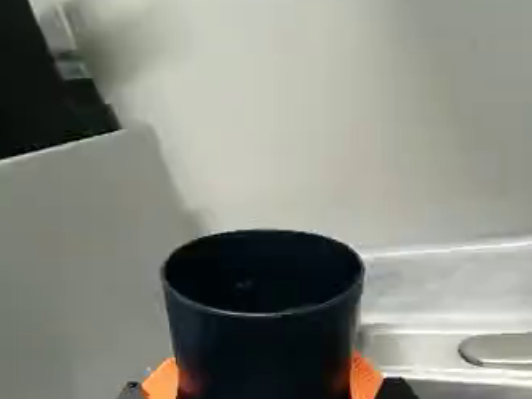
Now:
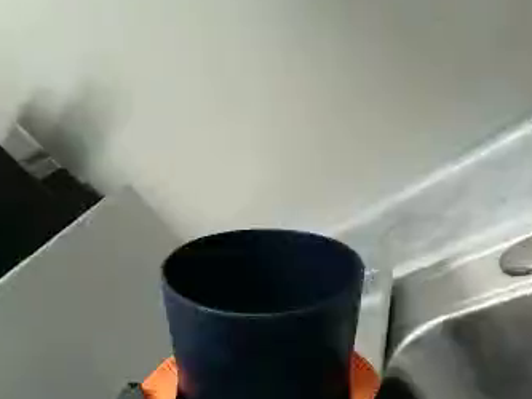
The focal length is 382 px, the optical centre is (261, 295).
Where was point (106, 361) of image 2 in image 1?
[62, 291]
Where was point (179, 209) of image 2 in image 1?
[186, 172]
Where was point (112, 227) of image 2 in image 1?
[119, 161]
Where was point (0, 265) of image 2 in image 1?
out of view
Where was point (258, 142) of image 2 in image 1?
[291, 145]
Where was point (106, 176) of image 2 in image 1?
[131, 105]
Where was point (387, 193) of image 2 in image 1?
[385, 244]
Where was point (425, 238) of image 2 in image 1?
[401, 298]
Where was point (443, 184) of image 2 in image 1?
[437, 258]
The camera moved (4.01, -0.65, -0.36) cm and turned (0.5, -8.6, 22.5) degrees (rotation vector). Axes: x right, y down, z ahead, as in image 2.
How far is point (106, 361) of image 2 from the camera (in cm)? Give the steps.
Same point in image 1: (62, 291)
Lens distortion: small
With the camera's turn undone = (62, 291) rotated by (-0.5, 8.6, -22.5) degrees = (142, 356)
Shift in x = 142 - 106 = 36 px
Pixels from centre = 142 - 261 = -119 px
Depth = (focal length · move right - pixels from centre · move ahead) / shift = (382 · 4.01 - (-119) · (-0.36)) / 36 = (1531.82 - 42.84) / 36 = 1488.98 / 36 = 41.4 cm
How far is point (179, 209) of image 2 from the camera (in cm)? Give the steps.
Same point in image 1: (186, 172)
Lens distortion: small
With the camera's turn undone = (186, 172) rotated by (-0.5, 8.6, -22.5) degrees = (204, 205)
Shift in x = 204 - 179 = 25 px
Pixels from centre = 204 - 261 = -57 px
Depth = (focal length · move right - pixels from centre · move ahead) / shift = (382 · 4.01 - (-57) · (-0.36)) / 25 = (1531.82 - 20.52) / 25 = 1511.3 / 25 = 60.5 cm
